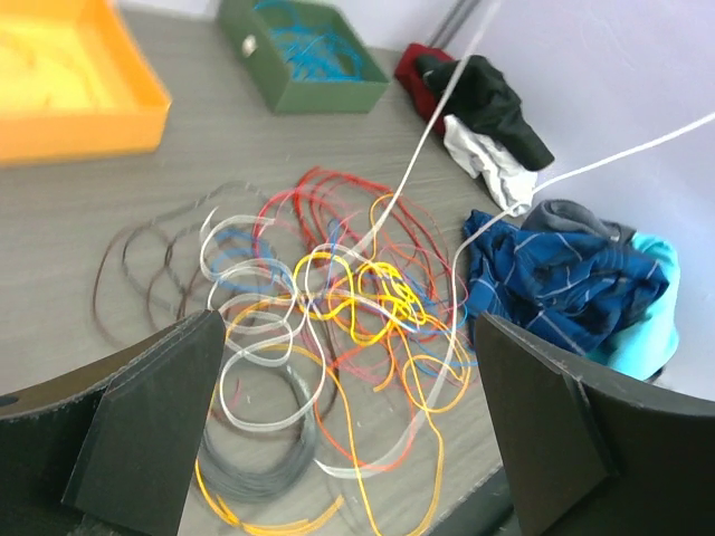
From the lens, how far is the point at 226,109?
0.548 meters

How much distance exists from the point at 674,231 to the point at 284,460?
0.661 meters

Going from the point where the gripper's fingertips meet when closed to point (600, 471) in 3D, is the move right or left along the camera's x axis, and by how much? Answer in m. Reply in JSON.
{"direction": "right", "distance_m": 0.045}

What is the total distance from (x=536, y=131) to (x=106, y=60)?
0.678 m

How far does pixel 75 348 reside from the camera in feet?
1.076

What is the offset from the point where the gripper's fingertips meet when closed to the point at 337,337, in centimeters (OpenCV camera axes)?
(-1.8, 5.1, 30.0)

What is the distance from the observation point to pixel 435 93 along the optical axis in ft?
2.447

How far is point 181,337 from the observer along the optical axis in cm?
11.4

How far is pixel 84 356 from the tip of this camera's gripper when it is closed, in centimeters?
27.5

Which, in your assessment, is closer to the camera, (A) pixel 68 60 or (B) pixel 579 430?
(B) pixel 579 430

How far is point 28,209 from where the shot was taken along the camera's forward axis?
1.194 feet

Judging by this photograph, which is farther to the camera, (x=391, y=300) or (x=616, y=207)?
(x=616, y=207)

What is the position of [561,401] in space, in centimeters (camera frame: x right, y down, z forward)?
(4.1, 2.7, 8.9)

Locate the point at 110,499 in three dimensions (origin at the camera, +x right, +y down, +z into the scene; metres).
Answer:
(-0.046, 0.043, 0.081)

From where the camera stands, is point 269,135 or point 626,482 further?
point 269,135

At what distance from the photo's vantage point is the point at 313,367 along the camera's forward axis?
1.371 ft

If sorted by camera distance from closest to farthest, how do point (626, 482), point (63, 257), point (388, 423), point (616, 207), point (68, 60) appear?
1. point (626, 482)
2. point (63, 257)
3. point (388, 423)
4. point (68, 60)
5. point (616, 207)

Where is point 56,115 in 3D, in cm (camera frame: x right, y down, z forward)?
(-25.0, -12.8, 35.8)

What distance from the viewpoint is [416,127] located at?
758mm

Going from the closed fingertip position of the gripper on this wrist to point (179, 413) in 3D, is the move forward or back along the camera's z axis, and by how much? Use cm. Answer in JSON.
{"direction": "back", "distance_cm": 3.7}

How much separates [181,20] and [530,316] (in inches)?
24.33

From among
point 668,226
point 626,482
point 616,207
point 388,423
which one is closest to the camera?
point 626,482

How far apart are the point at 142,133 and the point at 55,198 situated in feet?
0.332

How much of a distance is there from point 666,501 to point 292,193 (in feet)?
1.614

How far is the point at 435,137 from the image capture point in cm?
77.2

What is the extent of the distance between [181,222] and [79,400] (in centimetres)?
38.5

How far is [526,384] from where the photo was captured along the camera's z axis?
0.106m
